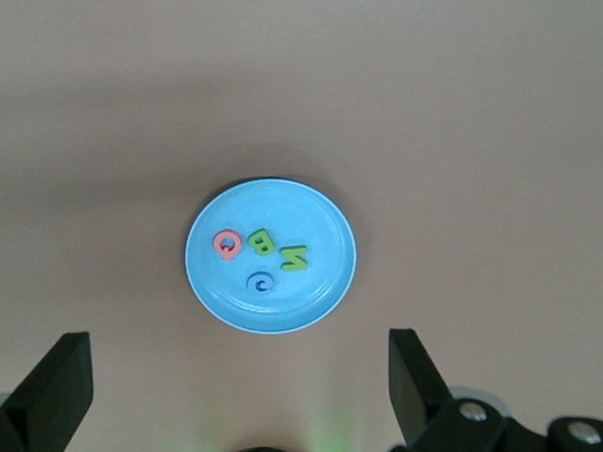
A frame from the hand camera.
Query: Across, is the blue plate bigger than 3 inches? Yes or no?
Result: Yes
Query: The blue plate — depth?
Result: Roughly 23.5 inches
